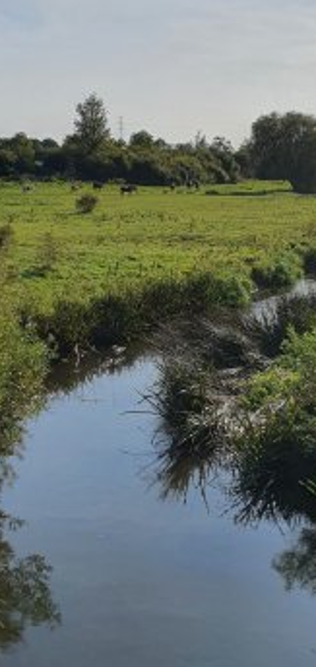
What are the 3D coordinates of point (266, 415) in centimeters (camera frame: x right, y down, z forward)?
(179, 136, 1747)

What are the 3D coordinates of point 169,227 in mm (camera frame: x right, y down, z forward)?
(541, -4887, 49172)

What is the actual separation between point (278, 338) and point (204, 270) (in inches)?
317

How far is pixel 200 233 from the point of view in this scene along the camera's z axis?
47.6m

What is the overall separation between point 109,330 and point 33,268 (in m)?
5.43

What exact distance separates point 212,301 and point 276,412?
1418 cm

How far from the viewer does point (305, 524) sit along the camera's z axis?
1546cm

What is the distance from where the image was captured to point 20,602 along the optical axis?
1275 cm

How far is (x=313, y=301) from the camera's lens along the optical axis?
28.3m

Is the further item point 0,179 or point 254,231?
point 0,179

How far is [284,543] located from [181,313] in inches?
556

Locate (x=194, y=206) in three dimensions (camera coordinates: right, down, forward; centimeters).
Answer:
(224, -772, 6463)

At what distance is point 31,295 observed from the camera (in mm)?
26305

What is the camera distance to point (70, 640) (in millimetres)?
11739

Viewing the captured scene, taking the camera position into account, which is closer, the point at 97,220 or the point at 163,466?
the point at 163,466

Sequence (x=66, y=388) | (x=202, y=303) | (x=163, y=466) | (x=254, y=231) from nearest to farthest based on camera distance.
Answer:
(x=163, y=466), (x=66, y=388), (x=202, y=303), (x=254, y=231)

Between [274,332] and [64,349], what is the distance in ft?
17.5

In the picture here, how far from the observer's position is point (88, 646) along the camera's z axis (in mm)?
11587

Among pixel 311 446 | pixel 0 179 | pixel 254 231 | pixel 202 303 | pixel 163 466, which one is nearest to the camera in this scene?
pixel 311 446

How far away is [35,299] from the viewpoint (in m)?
26.2

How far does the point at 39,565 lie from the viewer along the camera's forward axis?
548 inches

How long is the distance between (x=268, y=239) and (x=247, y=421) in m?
28.9

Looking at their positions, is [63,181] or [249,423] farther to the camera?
[63,181]
